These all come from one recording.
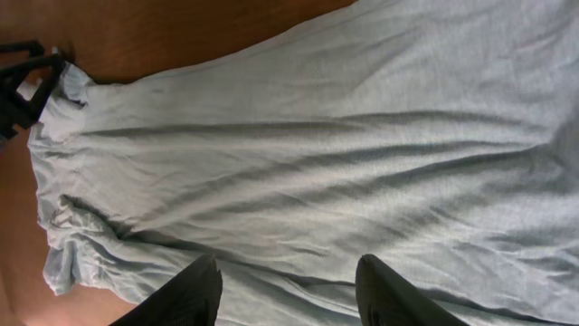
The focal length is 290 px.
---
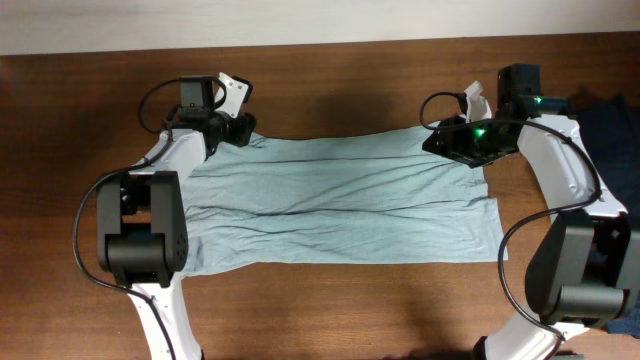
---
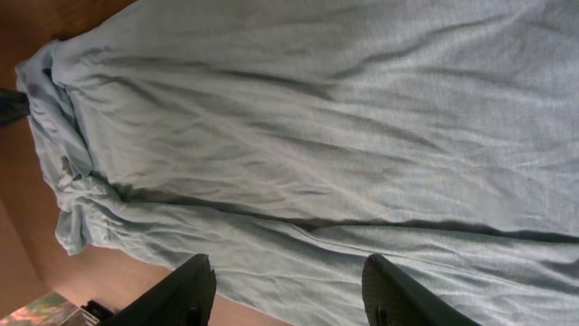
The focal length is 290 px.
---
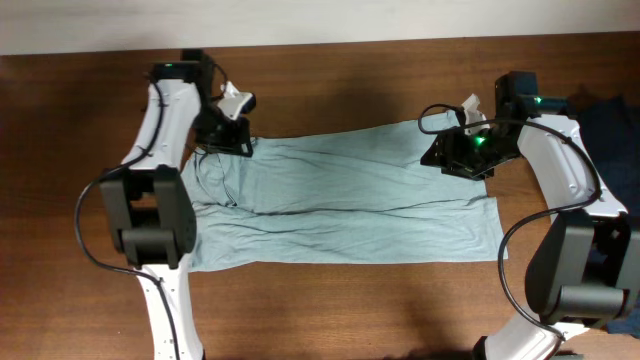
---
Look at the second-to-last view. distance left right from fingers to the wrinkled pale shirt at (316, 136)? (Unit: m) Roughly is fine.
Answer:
In the left-right direction, the wrinkled pale shirt at (316, 136) is displaced from the claw by 0.02 meters right.
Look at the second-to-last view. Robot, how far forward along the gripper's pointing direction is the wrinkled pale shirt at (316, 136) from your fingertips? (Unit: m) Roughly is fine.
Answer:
Counting only the direction the gripper points, the wrinkled pale shirt at (316, 136) is ahead of the jaw tips by 0.12 meters.
